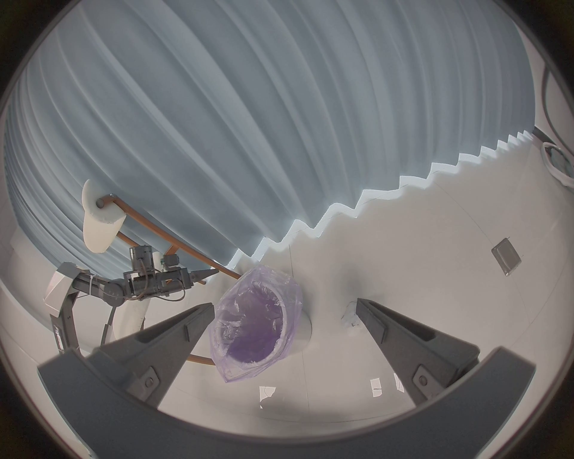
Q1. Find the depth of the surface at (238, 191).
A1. Roughly 56.9cm.

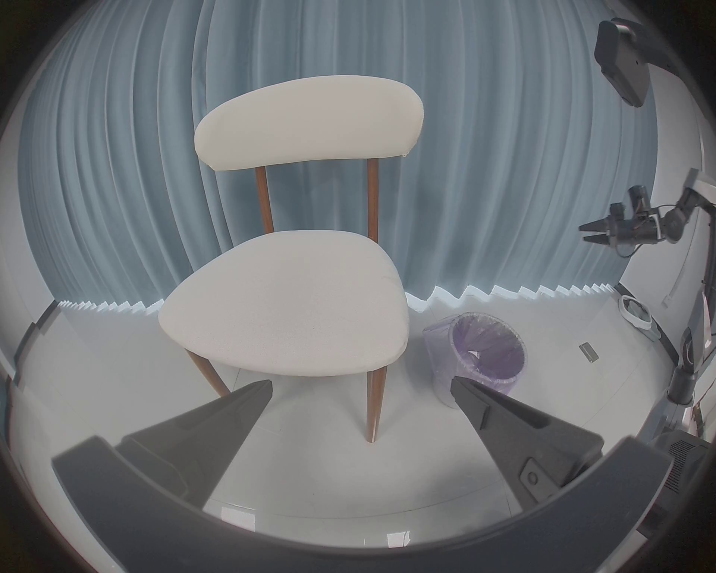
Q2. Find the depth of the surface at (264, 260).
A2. Roughly 34.6cm.

